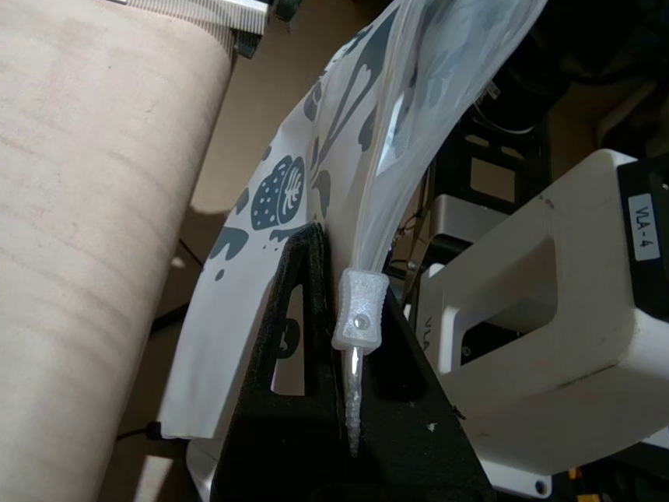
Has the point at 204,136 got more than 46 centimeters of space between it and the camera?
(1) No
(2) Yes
(1)
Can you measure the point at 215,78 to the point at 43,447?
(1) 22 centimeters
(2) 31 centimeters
(1)
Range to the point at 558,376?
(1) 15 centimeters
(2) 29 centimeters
(2)
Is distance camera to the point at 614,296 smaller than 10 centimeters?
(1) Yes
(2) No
(2)
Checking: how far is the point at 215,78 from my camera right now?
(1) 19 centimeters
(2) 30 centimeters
(2)
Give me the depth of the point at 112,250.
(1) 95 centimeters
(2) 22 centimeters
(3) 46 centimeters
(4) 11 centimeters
(2)
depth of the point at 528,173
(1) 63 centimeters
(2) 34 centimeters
(1)
